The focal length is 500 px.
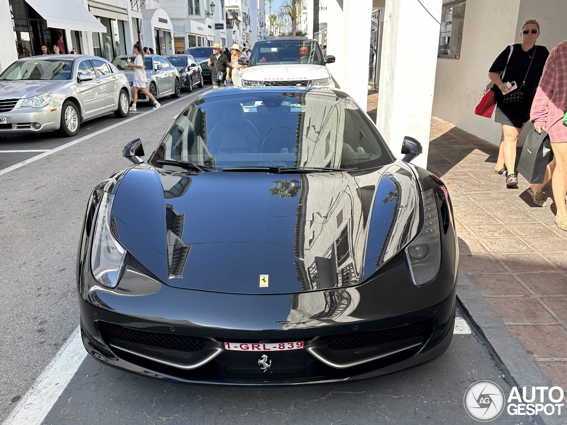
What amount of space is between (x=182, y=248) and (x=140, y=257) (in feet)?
0.65

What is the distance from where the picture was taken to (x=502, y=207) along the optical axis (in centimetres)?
521

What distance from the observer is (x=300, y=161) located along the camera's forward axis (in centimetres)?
324

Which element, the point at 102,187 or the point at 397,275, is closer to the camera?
the point at 397,275

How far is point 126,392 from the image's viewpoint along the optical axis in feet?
8.17

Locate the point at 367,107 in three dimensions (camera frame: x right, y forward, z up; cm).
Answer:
(229, 1363, 287)

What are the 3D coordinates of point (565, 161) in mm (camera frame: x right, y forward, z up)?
(2537, 4484, 457)

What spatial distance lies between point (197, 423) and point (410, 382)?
3.51 feet

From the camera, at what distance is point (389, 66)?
5867 mm

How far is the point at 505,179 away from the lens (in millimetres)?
6324

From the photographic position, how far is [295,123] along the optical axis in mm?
3510

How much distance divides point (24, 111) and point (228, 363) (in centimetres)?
866

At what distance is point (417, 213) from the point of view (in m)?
2.66

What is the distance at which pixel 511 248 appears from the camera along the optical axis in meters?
4.14

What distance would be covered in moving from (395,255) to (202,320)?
94 cm

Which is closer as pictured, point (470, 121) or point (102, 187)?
point (102, 187)

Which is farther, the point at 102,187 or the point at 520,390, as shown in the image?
the point at 102,187

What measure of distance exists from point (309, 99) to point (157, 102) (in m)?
11.9

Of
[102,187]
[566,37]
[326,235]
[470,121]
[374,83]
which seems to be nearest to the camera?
[326,235]

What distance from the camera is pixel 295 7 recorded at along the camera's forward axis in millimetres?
72750

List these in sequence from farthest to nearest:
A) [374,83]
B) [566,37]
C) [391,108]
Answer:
[374,83], [566,37], [391,108]

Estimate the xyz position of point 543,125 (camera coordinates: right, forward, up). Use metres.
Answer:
(2.41, 4.63, 0.81)

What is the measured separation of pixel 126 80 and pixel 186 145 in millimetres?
10668
